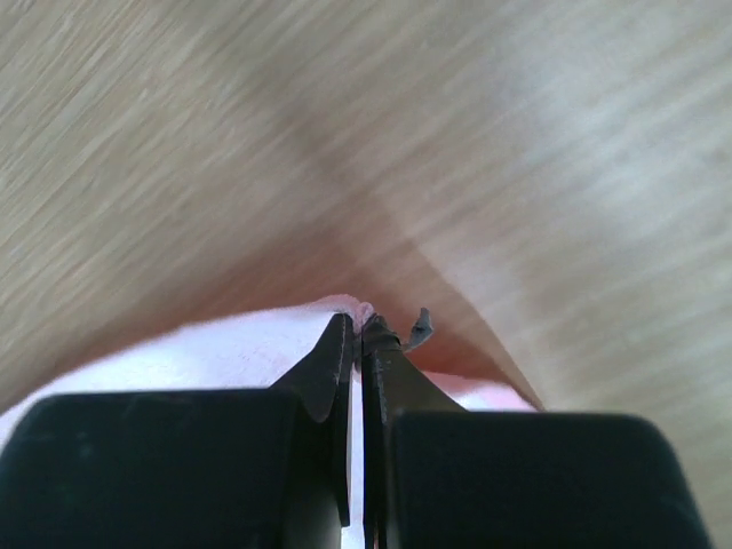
Seen from the camera, point <316, 358> lies at a depth of 104 millimetres.
The Euclidean distance from point <141, 119> to point <490, 374> measures 215 millimetres.
From the lens, point <372, 52> is about 184 millimetres away.
The actual distance between point <316, 358> and point <564, 244> is close to 148 millimetres.
The camera is separated from point <490, 374> by 239 millimetres.
As the crow flies, point <305, 514> to point <694, 326> is 232 millimetres.
The nearer to the camera, of point <564, 244> and point <305, 514>, is point <305, 514>.
The camera sees point <141, 119> at a depth of 208 millimetres.
